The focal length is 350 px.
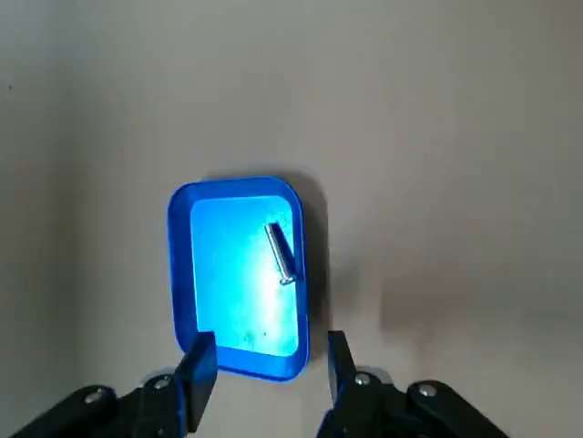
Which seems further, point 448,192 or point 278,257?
point 278,257

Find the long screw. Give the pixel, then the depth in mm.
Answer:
(279,254), 180 mm

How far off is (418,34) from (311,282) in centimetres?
12.9

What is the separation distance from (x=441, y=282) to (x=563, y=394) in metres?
0.06

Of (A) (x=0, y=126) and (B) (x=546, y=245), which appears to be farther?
(A) (x=0, y=126)

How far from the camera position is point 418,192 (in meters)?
0.16

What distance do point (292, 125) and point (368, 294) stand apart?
0.311ft

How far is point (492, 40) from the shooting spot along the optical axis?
0.14 meters

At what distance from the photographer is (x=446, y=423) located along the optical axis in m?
0.09

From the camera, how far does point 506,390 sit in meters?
0.15

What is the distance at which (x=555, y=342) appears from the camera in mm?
143

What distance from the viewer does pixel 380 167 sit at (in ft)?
0.55

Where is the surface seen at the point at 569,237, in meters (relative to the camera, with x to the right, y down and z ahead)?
(0.109, 0.007, 0.138)

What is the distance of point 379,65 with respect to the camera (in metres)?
0.16

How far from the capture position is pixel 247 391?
8.32 inches

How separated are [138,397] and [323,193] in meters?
0.12

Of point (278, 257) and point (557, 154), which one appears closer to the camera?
point (557, 154)

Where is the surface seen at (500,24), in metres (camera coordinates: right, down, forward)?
(0.085, -0.080, 0.142)

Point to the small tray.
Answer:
(239, 274)
